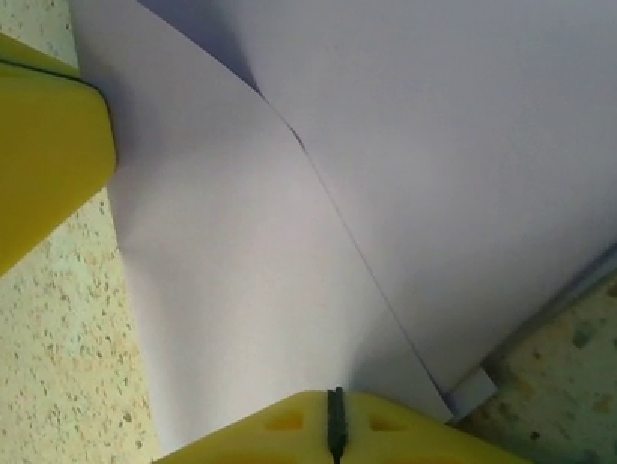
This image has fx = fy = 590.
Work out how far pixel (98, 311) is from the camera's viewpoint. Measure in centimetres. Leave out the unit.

16.9

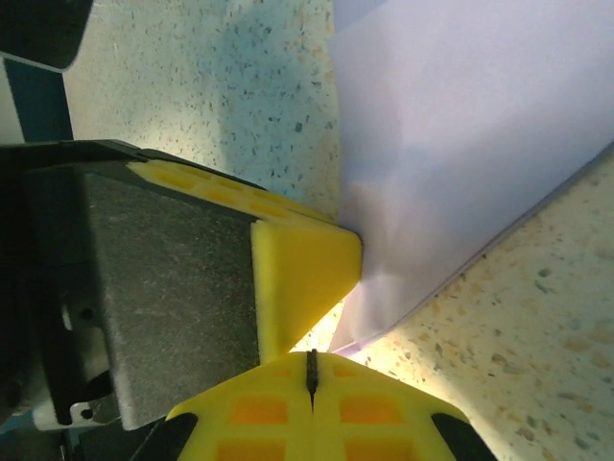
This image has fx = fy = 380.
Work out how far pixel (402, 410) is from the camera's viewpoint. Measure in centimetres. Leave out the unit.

6.5

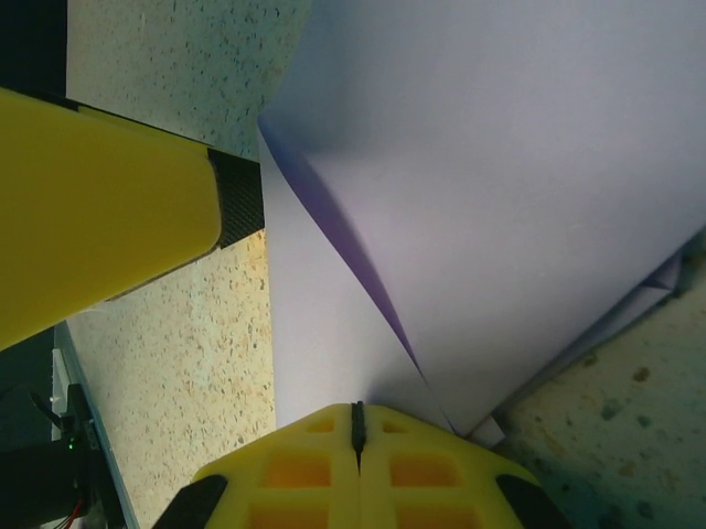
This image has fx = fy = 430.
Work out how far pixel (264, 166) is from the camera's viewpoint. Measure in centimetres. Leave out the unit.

12.4

